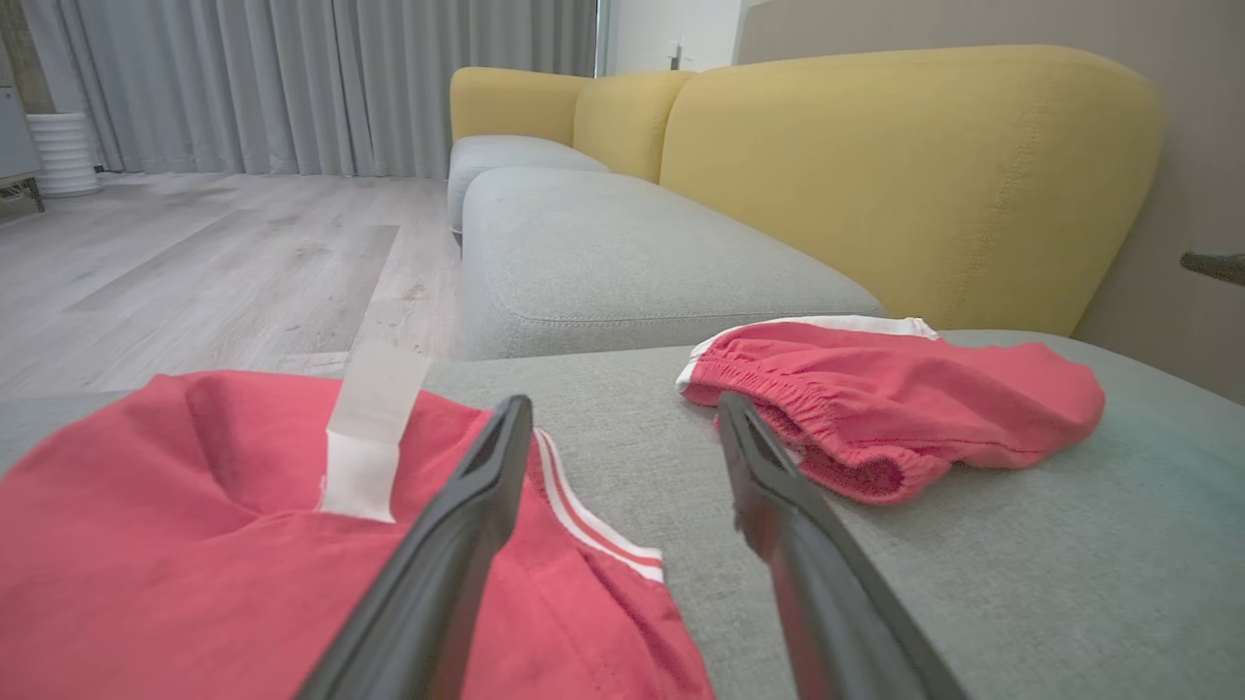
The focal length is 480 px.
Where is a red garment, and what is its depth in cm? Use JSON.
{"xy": [892, 404], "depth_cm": 20.8}
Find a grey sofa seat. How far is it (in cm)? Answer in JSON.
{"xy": [607, 265], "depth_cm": 58.7}
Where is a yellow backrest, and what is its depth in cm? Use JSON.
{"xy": [944, 166], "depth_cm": 61.8}
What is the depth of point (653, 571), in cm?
16.7
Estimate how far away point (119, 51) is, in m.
2.335
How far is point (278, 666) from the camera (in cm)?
10.6
